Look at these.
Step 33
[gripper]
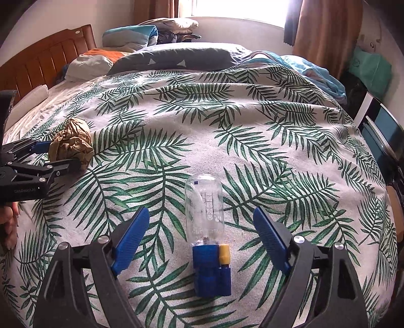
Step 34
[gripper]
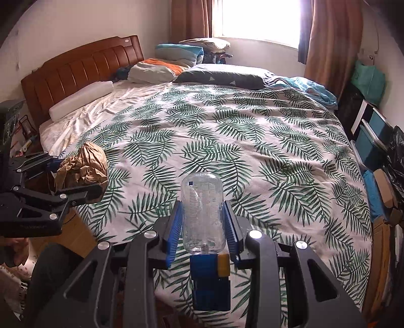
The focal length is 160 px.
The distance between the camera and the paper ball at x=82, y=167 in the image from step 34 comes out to 127 millimetres.
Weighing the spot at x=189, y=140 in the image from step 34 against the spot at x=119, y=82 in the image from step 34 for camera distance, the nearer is the spot at x=189, y=140 in the image from step 34.
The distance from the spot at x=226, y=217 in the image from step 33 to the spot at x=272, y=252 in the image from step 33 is 63 millimetres.
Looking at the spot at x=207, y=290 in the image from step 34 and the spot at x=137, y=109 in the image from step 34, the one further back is the spot at x=137, y=109 in the image from step 34.
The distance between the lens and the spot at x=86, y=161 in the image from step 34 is 132 millimetres.
